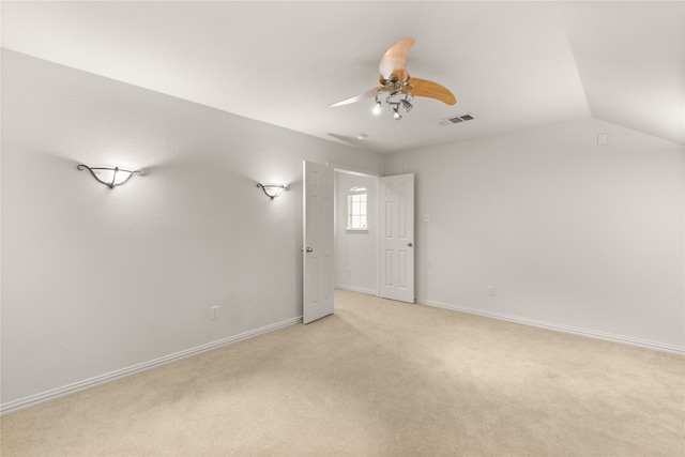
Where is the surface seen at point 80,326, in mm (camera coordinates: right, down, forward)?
(-2081, 783, 2494)

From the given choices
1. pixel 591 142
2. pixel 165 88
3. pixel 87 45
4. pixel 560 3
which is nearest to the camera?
pixel 560 3

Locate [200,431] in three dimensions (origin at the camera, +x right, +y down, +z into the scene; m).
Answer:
(-0.90, 1.29, 1.99)

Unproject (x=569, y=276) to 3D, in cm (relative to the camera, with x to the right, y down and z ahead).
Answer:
(274, 58, 379)

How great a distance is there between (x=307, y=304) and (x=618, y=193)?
3.84m

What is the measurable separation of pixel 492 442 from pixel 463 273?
9.79 feet

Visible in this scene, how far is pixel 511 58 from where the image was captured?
7.55ft

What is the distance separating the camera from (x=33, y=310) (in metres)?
2.30

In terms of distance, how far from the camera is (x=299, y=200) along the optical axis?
4176mm

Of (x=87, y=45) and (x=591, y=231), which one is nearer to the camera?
(x=87, y=45)

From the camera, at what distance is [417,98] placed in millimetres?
3109

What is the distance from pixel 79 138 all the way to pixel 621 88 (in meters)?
4.27

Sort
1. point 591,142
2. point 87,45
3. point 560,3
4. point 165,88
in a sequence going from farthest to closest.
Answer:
point 591,142, point 165,88, point 87,45, point 560,3

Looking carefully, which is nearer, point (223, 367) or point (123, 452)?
point (123, 452)

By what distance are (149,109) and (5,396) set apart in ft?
7.96

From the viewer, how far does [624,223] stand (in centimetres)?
345

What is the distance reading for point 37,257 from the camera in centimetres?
231

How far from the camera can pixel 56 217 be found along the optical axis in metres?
2.39

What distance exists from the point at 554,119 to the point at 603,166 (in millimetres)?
752

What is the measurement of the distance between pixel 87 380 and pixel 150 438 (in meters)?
1.04

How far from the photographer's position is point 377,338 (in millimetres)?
3576

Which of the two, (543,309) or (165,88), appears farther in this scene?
(543,309)

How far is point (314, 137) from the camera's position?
171 inches
